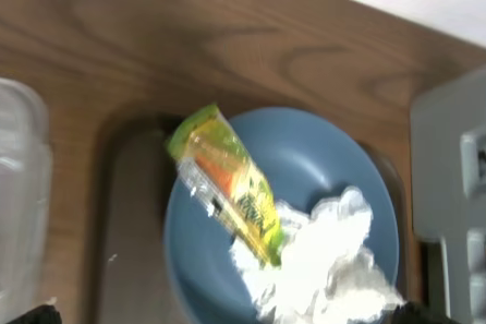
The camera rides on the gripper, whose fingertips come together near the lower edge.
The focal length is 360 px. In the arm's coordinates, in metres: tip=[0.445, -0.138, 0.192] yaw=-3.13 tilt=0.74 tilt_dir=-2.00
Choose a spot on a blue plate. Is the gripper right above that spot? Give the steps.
Blue plate: pixel (312, 159)
Where the gripper would land: (131, 287)
Offset right in the picture ≈ 0.147 m
Offset up in the picture ≈ 0.111 m
Picture right, in the arm's axes = (cos(yaw), sin(yaw)) = (cos(-3.13), sin(-3.13)) = (-1.000, -0.012)
Picture up, in the arm's axes = (-sin(yaw), cos(yaw)) = (0.012, -1.000)
Move = offset right × picture right + offset up × picture up = 0.147 × (-1.000, -0.012) + 0.111 × (0.012, -1.000) = (-0.146, -0.113) m
New position = tip + move = (0.445, -0.138) + (-0.146, -0.113) = (0.299, -0.251) m
Length of the move = √((-0.146)² + (-0.113)²) = 0.185 m
Lined up (within 0.02 m)? 0.185 ≥ 0.02, so no
